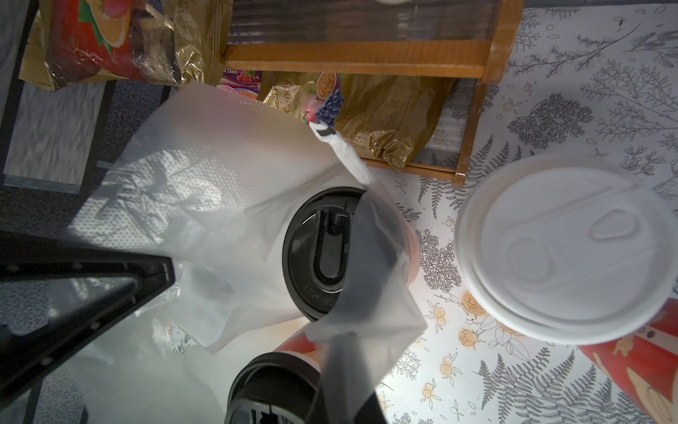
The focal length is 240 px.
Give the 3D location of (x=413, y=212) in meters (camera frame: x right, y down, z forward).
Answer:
(0.093, -0.002, 0.309)

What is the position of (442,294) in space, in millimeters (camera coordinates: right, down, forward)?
(123, 92, 290)

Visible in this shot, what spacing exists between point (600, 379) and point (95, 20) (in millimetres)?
576

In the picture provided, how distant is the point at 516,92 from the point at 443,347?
0.295 m

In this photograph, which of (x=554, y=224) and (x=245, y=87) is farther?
(x=245, y=87)

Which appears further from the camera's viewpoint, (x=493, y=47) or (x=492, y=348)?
(x=492, y=348)

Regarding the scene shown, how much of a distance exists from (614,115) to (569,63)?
0.069 meters

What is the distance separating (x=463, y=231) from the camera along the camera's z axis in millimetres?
132

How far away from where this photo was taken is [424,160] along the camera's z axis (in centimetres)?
29.8

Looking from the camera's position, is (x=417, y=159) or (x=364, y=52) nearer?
(x=364, y=52)

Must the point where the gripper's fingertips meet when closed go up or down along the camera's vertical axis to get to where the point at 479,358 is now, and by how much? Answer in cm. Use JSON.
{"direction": "down", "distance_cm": 10.4}

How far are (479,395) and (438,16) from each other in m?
0.348

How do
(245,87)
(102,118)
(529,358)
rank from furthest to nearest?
(102,118)
(245,87)
(529,358)

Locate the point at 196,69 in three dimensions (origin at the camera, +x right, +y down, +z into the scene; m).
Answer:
(-0.128, -0.118, 0.209)

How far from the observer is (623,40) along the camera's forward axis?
0.248m

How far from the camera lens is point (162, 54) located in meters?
0.209

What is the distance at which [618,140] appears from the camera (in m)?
0.243

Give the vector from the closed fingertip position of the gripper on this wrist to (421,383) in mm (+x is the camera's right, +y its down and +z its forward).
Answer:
(97, 143, 196)

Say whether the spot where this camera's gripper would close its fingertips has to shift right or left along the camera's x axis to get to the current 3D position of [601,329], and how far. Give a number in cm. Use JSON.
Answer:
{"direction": "right", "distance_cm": 11.9}

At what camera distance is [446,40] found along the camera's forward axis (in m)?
0.158

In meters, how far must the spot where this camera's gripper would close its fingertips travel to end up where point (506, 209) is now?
0.101

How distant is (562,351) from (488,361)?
71mm

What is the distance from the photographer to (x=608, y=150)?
0.805ft

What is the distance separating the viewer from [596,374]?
0.236m

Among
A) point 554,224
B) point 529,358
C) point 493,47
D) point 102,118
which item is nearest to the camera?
point 554,224

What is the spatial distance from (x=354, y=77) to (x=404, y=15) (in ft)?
0.399

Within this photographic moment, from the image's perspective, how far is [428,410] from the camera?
0.286 m
